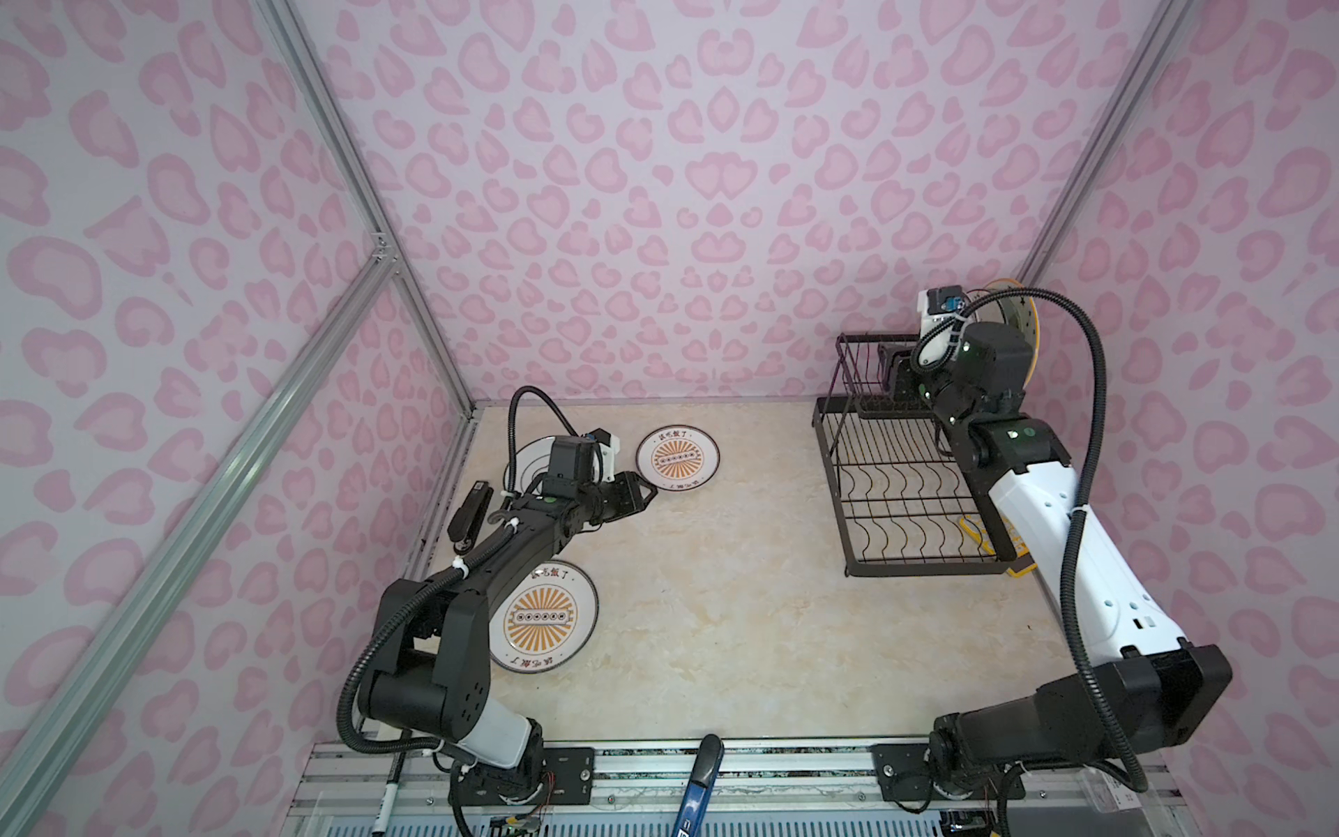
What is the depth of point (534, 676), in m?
0.839
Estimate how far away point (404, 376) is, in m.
1.032
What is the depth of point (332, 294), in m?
0.829
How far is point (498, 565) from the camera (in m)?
0.531
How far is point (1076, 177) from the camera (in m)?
0.862
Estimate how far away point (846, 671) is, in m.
0.848
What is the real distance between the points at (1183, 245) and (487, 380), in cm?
127.0
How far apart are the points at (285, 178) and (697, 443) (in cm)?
80.4
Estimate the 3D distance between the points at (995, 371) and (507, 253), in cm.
84.8
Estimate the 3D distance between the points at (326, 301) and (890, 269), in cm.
99.0
